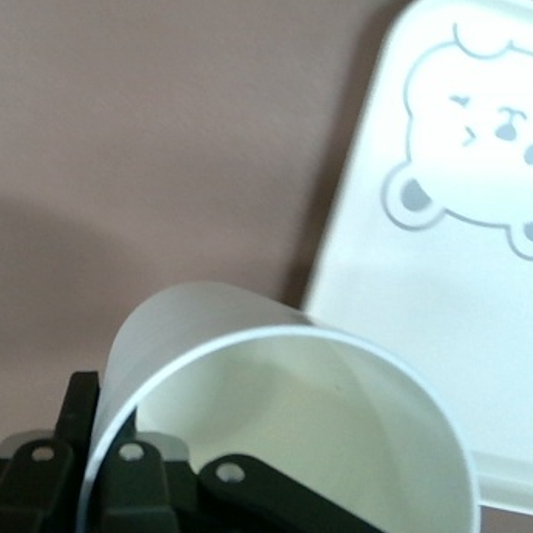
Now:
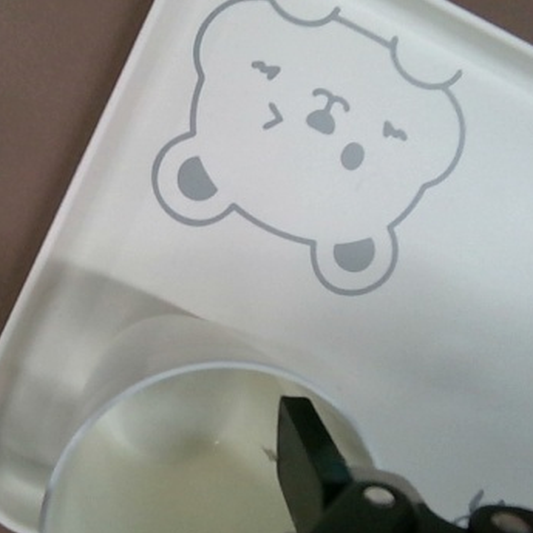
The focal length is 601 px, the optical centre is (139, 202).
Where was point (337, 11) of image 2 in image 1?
[511, 42]
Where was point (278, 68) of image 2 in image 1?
[469, 97]
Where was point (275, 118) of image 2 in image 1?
[470, 136]
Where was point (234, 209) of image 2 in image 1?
[445, 212]
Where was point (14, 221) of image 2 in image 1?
[281, 251]
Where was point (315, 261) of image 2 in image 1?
[511, 240]
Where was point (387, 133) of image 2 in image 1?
out of view
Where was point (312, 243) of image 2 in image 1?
[507, 226]
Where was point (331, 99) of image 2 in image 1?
[512, 113]
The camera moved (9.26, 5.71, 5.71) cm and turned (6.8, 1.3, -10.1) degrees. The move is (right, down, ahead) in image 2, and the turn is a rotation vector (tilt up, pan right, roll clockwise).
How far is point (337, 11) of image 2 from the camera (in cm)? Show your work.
Match in image 1: (511, 42)
Lens distortion: small
Without the rotation = (511, 42) rotated by (-6.8, -1.3, 10.1) degrees = (501, 181)
Parallax in y = 181 − 11 = 170 px
Pixels from centre = 181 − 202 = -21 px
Depth = (focal length × move down − pixels from centre × move ahead) ÷ parallax = (601 × 5.71 − (-21) × 5.71) ÷ 170 = (3431.71 − (-119.91)) ÷ 170 = 3551.62 ÷ 170 = 20.9 cm
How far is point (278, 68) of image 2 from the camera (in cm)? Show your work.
Match in image 1: (469, 97)
Lens distortion: small
Without the rotation = (469, 97) rotated by (-6.8, -1.3, 10.1) degrees = (456, 227)
Parallax in x = 456 − 278 = 178 px
Pixels from centre = 456 − 139 = 317 px
Depth = (focal length × move right − pixels from centre × move ahead) ÷ parallax = (601 × 9.26 − 317 × 5.71) ÷ 178 = (5565.26 − 1810.07) ÷ 178 = 3755.19 ÷ 178 = 21.1 cm
